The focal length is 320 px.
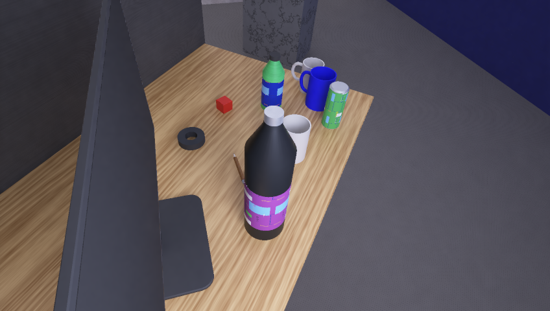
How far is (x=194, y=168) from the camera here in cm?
79.6

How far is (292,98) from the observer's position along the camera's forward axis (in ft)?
3.360

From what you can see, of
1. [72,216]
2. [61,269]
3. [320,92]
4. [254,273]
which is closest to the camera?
[61,269]

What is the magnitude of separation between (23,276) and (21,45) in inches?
17.72

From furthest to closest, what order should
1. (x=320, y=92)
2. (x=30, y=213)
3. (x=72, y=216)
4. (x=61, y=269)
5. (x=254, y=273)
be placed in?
(x=320, y=92)
(x=30, y=213)
(x=254, y=273)
(x=72, y=216)
(x=61, y=269)

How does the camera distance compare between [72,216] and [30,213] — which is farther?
[30,213]

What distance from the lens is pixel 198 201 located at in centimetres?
71.9

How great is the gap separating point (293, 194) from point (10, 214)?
1.993 ft

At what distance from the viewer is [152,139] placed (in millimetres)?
684

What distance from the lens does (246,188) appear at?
1.921 feet

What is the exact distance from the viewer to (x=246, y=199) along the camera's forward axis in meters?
0.604

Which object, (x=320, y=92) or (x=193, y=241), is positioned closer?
(x=193, y=241)

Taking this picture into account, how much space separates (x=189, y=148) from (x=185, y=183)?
111 mm

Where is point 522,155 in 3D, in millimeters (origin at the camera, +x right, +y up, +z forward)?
(1704, 2, 2208)

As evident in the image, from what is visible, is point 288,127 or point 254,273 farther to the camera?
point 288,127

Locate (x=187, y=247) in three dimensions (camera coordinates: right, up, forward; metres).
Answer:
(-0.176, -0.185, 0.641)

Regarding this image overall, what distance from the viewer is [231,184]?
0.770 metres

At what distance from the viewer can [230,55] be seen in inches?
46.26

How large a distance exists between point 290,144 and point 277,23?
228.9cm

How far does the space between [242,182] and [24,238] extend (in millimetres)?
454

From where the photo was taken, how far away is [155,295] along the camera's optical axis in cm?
43.0

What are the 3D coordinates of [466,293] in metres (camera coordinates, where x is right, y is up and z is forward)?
(0.904, -0.653, 1.512)

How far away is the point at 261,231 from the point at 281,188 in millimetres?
142
